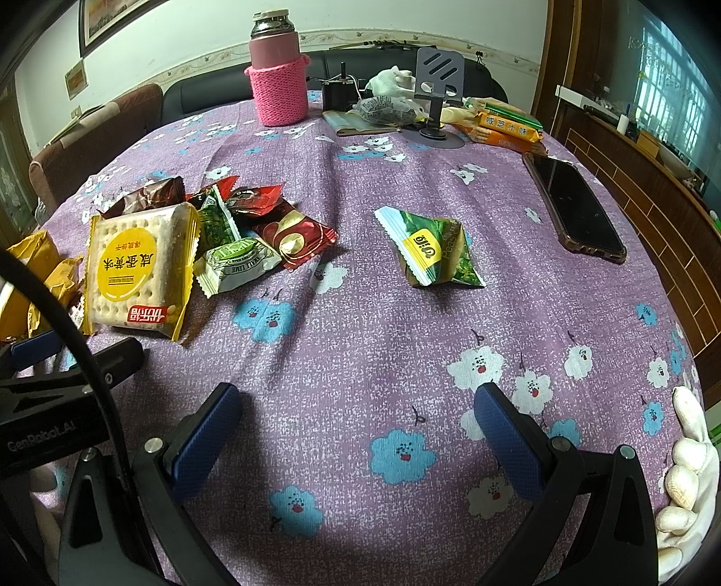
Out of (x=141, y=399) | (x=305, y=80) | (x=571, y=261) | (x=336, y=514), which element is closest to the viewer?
(x=336, y=514)

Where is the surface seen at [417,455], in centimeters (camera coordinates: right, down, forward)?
(2.3, 5.8, 9.5)

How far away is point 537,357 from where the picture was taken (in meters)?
0.116

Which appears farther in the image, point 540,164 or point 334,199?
point 540,164

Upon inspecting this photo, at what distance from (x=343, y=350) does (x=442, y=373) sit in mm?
45

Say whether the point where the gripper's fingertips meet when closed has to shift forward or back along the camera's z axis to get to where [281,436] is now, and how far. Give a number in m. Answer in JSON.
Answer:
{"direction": "back", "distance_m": 0.030}

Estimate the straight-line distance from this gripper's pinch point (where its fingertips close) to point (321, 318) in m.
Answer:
0.035

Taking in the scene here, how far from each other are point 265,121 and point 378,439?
40.2cm

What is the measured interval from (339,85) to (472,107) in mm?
190

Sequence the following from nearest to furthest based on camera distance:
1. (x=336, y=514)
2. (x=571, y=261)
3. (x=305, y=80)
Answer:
(x=336, y=514), (x=571, y=261), (x=305, y=80)

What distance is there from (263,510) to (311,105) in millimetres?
515

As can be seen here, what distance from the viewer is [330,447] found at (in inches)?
3.82

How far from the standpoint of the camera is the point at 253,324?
5.16 inches

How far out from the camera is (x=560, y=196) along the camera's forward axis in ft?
0.629

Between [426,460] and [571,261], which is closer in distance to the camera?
[426,460]

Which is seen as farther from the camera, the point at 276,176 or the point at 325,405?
the point at 276,176

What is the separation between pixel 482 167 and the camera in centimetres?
23.2

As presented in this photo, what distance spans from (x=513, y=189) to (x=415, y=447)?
0.227 meters

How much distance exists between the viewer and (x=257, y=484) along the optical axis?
86mm

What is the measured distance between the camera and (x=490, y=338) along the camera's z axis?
0.124 m

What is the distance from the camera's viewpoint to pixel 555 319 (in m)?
0.128

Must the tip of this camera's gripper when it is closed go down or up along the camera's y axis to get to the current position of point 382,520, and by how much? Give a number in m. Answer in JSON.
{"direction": "down", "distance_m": 0.043}

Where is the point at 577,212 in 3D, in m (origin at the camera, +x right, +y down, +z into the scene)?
(0.193, -0.081, 0.178)

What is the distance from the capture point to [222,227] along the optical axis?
15.2 centimetres

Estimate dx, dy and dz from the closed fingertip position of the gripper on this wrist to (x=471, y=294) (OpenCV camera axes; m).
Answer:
(0.060, -0.042, 0.012)

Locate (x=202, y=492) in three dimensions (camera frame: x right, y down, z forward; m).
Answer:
(-0.063, 0.076, 0.081)

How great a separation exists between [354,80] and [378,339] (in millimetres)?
382
